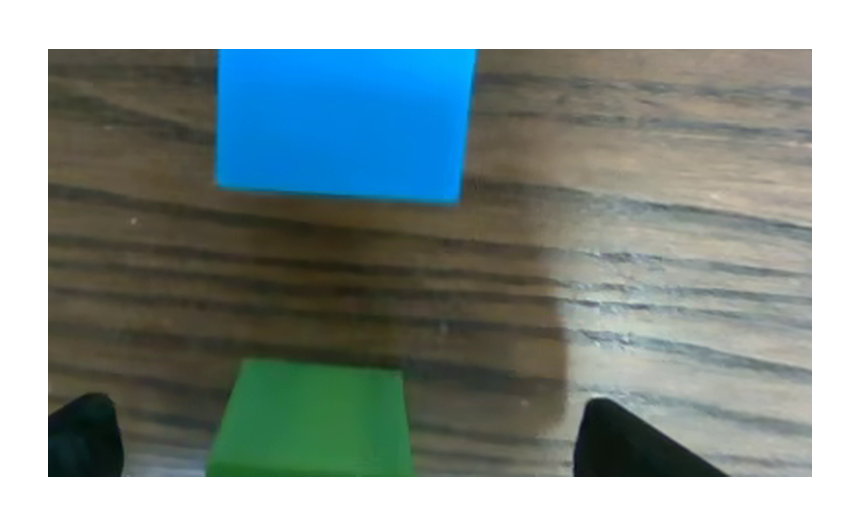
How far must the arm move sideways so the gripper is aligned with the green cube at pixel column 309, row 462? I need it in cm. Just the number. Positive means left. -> 0.4
